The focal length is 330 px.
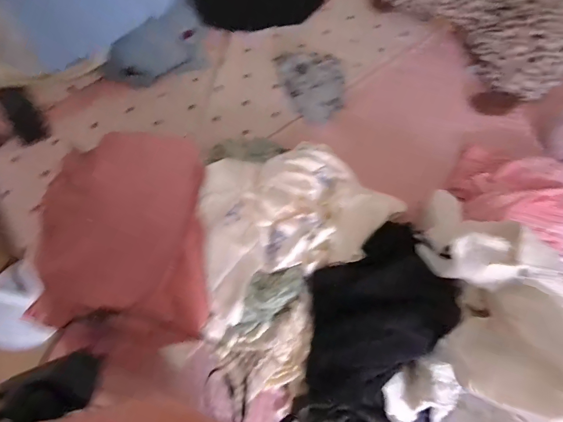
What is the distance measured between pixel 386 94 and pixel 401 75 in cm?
7.7

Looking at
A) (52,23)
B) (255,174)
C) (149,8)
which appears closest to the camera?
(255,174)

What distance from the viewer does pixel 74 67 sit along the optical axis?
0.919 metres

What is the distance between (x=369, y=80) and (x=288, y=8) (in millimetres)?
374

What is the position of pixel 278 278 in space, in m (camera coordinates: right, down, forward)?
(-0.006, 0.138, 0.683)

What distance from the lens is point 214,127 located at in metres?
0.904

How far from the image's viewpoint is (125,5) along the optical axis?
102.2 centimetres

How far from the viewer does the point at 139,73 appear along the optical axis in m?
0.963

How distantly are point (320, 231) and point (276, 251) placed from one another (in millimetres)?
104

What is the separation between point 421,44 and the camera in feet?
3.388

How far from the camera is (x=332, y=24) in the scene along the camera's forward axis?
3.530 feet

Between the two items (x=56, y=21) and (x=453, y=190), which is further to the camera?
(x=56, y=21)

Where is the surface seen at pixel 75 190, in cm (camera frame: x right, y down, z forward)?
(-39.7, -3.9, 64.3)

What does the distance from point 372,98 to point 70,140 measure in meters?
0.859

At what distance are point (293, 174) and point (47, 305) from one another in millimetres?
543

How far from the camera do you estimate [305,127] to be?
0.914 meters

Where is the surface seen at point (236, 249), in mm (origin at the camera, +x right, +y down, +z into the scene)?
(-91, 77, 673)

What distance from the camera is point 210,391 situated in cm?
67.0

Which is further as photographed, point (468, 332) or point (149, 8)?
point (149, 8)

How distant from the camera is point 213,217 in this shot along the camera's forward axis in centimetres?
67.1

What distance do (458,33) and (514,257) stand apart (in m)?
0.727

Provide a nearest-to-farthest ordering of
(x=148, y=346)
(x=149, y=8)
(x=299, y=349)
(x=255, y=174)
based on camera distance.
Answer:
(x=148, y=346)
(x=299, y=349)
(x=255, y=174)
(x=149, y=8)

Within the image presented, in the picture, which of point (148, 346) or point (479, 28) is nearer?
point (148, 346)
